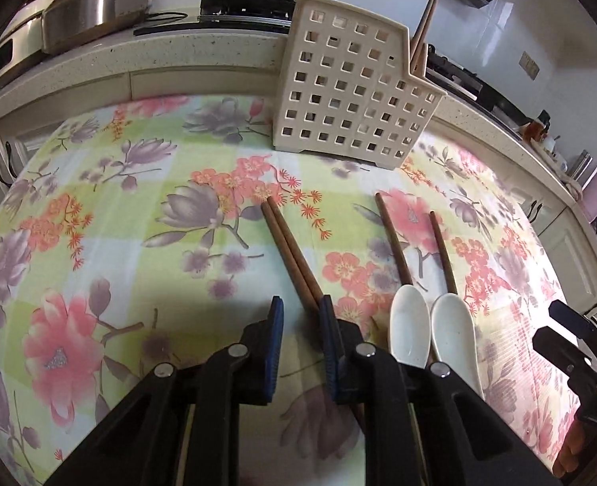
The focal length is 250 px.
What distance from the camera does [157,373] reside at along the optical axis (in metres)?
0.064

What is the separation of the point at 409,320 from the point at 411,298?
0.013 m

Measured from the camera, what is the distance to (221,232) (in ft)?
0.510

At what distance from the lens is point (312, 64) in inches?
5.96

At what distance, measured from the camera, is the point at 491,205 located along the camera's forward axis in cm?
28.5

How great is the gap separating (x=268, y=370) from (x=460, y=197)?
0.307 metres

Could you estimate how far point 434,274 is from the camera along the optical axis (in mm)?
174

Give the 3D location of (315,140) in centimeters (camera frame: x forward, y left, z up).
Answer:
(21.3, -1.5, 9.5)

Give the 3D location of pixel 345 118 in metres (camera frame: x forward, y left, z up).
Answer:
(0.195, -0.041, 0.110)

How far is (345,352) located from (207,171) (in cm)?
17.0

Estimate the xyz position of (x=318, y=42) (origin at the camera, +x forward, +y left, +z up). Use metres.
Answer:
(0.136, -0.014, 0.148)

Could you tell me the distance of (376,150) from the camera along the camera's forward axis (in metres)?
0.226

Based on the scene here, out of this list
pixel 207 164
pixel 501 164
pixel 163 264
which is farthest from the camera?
pixel 501 164

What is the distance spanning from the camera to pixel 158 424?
0.144 ft

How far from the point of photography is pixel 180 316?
0.117m

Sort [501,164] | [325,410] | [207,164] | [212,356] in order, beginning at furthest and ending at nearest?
[501,164] > [207,164] > [325,410] > [212,356]

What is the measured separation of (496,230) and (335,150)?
0.784ft

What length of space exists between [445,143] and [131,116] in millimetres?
464

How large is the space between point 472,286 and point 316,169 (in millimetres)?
179

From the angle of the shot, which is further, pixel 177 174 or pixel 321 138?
pixel 321 138

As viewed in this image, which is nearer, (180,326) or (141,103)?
(180,326)

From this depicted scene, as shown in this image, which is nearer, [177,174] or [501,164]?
[177,174]

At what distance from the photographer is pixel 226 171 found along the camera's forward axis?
0.191 metres
